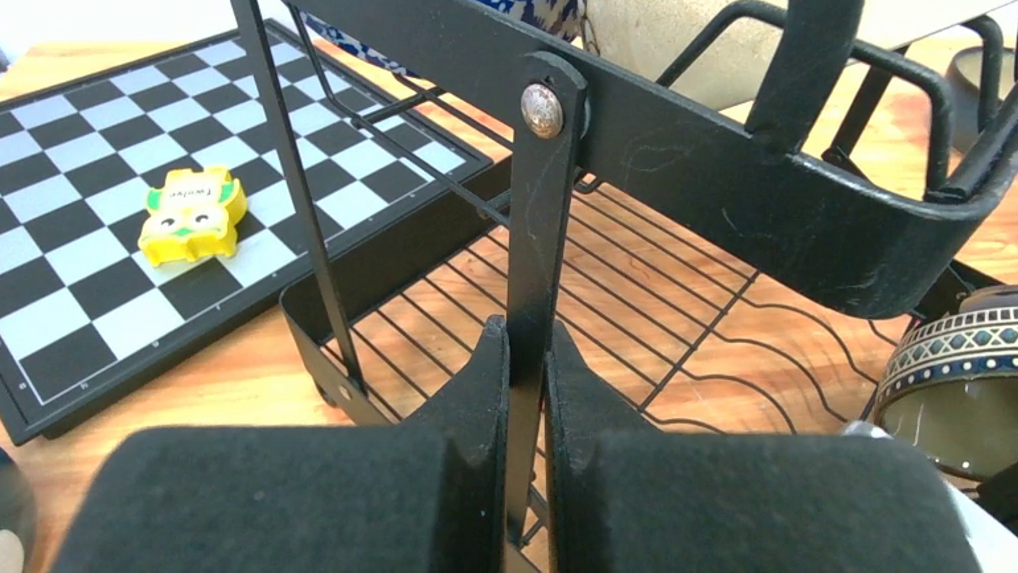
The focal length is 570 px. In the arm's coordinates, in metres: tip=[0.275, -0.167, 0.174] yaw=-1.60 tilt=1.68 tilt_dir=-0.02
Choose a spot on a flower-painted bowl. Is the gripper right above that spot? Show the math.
Flower-painted bowl: at (985, 368)
Where the gripper would land: (510, 548)
Error right in the picture ≈ 0.168 m
Error up in the picture ≈ 0.031 m
Picture right, in the arm's axes = (cos(yaw), sin(yaw)) = (cos(-1.60), sin(-1.60)) = (-0.029, -1.000)
Picture up, in the arm's axes = (-sin(yaw), cos(yaw)) = (1.000, -0.029)
Move = error right × picture right + error up × picture up = 0.168 × (-0.029, -1.000) + 0.031 × (1.000, -0.029) = (0.026, -0.169) m
New position = tip + move = (0.275, -0.167) + (0.026, -0.169) = (0.301, -0.336) m
Length of the move = √(0.026² + (-0.169)²) = 0.171 m
Lined up (within 0.02 m)? 0.171 ≥ 0.02, so no
